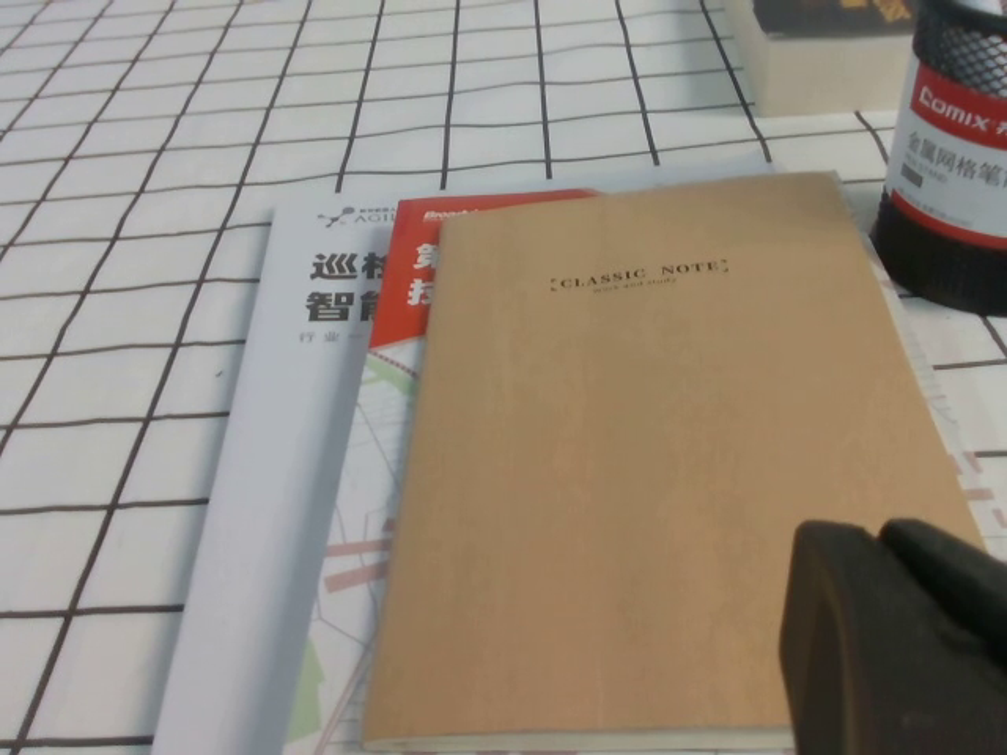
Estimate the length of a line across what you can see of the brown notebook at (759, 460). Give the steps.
Physical span ≈ 15.0 cm
Opposite edges: (407, 462), (951, 460)
Span in pixels = √((951 - 407)² + (462 - 460)²) = 544 px
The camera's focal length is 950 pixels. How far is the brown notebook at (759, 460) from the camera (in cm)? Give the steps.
Distance = focal length · physical span / span in pixels = 950 · 15.0 / 544 = 26.2 cm
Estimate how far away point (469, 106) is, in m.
0.49
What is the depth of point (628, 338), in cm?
30.8
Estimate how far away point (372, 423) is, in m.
0.31
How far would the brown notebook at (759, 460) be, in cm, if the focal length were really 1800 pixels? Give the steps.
Distance = focal length · physical span / span in pixels = 1800 · 15.0 / 544 = 49.6 cm
